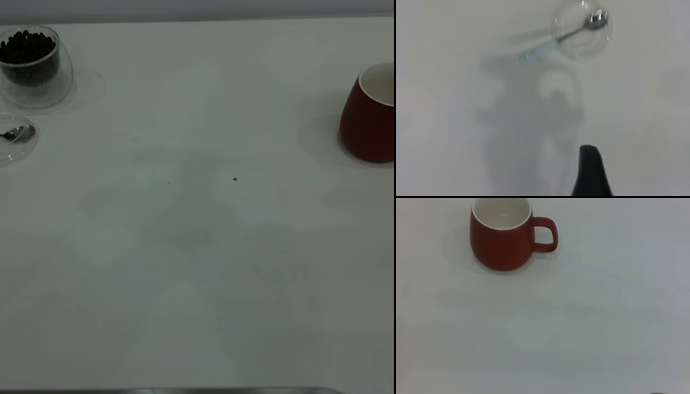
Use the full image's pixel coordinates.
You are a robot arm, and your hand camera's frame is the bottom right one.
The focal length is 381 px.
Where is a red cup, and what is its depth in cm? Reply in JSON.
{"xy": [502, 237], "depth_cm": 49.8}
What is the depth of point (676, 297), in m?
0.565
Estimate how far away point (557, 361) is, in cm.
49.9
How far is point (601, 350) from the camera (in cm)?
51.2
